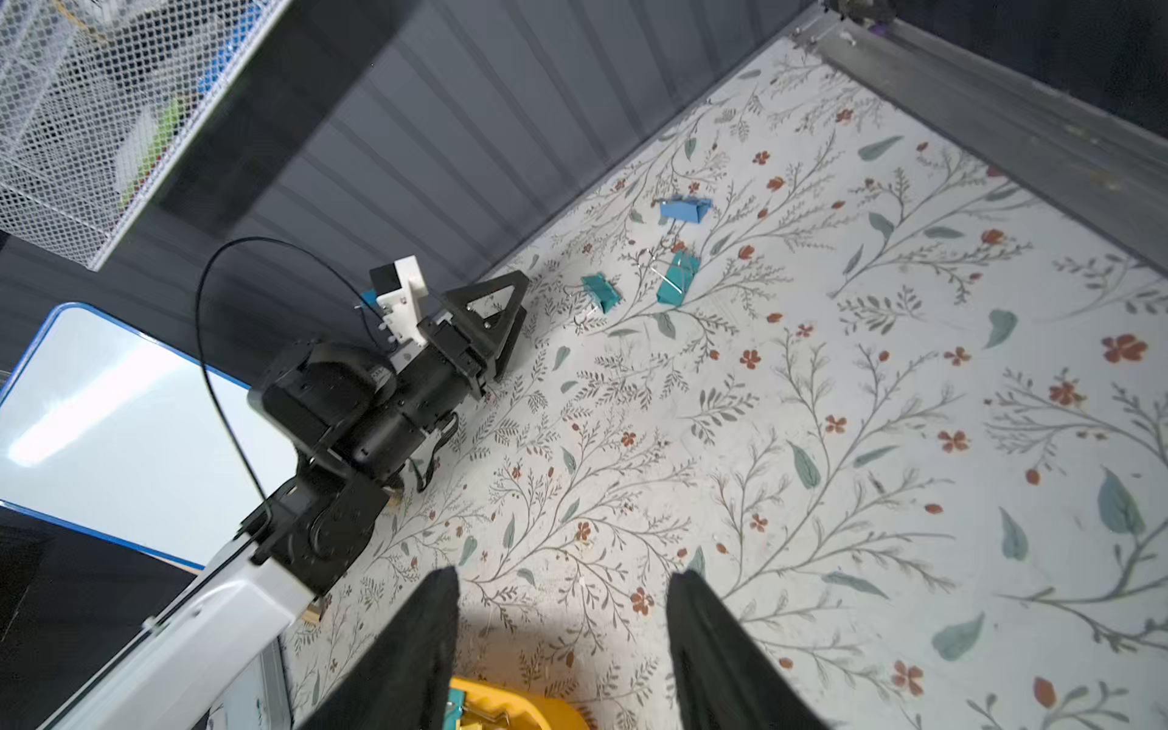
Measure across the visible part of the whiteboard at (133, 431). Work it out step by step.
Actual size ≈ 21.0 cm
Edges: (99, 536), (163, 344)
Size in pixels = √((163 - 99)² + (536 - 344)²) = 202 px
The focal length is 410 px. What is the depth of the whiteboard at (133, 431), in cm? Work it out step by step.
Depth = focal length × actual size / size in pixels = 410 × 21.0 / 202 = 42.6 cm
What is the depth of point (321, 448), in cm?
30.3
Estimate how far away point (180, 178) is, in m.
0.480
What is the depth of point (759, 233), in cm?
39.6
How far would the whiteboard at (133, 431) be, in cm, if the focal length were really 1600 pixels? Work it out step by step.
Depth = focal length × actual size / size in pixels = 1600 × 21.0 / 202 = 166.3 cm
